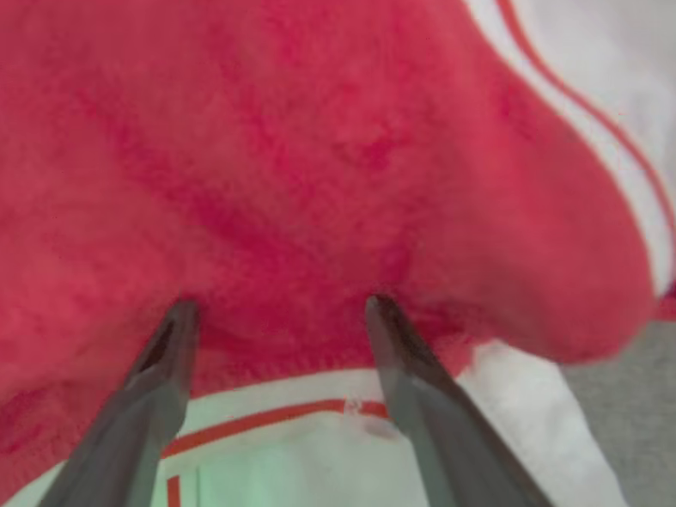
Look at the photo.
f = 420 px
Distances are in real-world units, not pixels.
distance the spot at pixel <612, 503> and the spot at pixel <650, 412>
Round it. Say it as you would aloud.
=> three centimetres
Depth estimate for the spot at pixel <612, 503>, please. Round it. Say it as you would aloud.
=> twelve centimetres
So how far away from us is the spot at pixel <638, 369> in this picture? Round it. Say it as you would aloud.
=> thirteen centimetres
